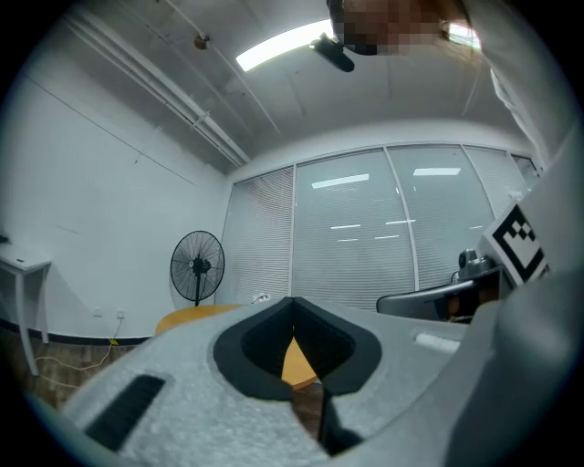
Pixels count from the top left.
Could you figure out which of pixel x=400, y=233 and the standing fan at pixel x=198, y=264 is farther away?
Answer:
the standing fan at pixel x=198, y=264
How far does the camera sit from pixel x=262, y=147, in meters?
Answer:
around 2.17 m
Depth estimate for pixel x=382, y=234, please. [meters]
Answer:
around 1.10 m
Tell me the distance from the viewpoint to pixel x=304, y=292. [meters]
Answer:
around 1.21 m
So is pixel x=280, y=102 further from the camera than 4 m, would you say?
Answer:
no
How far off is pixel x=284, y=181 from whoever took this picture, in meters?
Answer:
around 1.72 m
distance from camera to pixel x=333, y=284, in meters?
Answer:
around 1.14 m
